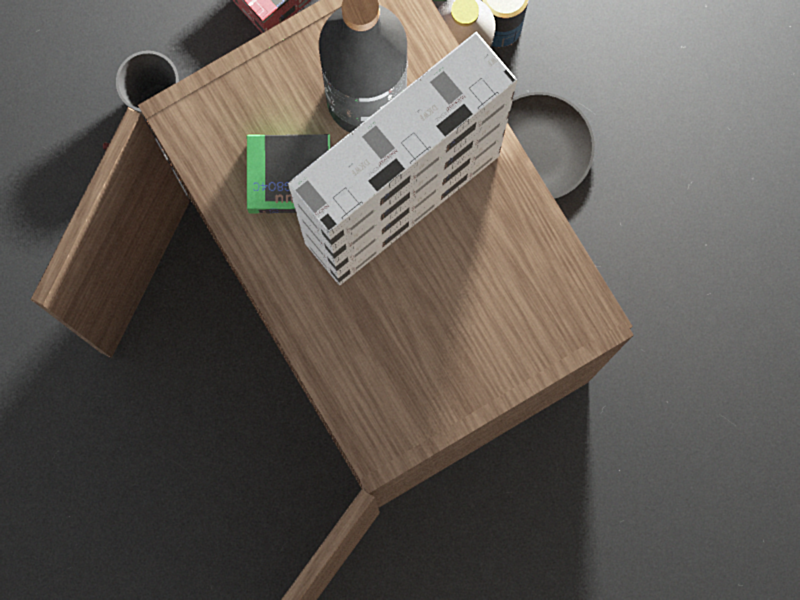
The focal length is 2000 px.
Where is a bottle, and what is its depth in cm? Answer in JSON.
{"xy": [362, 61], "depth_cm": 167.0}
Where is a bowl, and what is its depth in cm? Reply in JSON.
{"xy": [553, 139], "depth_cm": 233.8}
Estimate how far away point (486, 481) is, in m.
2.287
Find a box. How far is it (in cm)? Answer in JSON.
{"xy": [404, 159], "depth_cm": 158.6}
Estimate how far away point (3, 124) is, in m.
2.344
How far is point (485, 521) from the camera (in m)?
2.281
